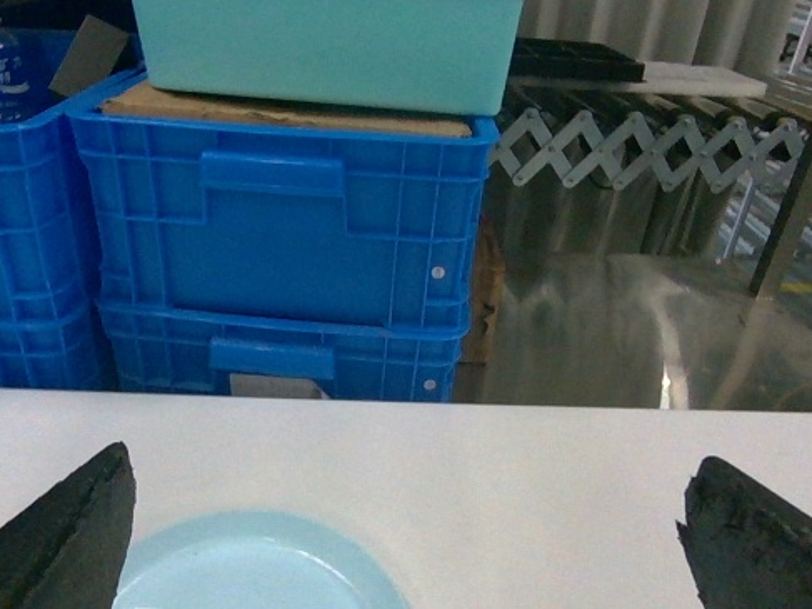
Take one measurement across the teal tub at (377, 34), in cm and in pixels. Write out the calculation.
Actual size ~ 30.2 cm
Edge pixels: (135, 19), (514, 43)
Apparent size = sqrt((514 - 135)**2 + (43 - 19)**2) = 380 px
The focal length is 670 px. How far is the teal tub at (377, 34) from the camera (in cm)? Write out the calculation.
Depth = focal length * actual size / apparent size = 670 * 30.2 / 380 = 53.2 cm
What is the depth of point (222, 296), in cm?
55.1
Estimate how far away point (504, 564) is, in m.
0.407
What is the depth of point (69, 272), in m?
0.533
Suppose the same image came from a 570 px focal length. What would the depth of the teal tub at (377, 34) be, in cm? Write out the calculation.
Depth = focal length * actual size / apparent size = 570 * 30.2 / 380 = 45.3 cm
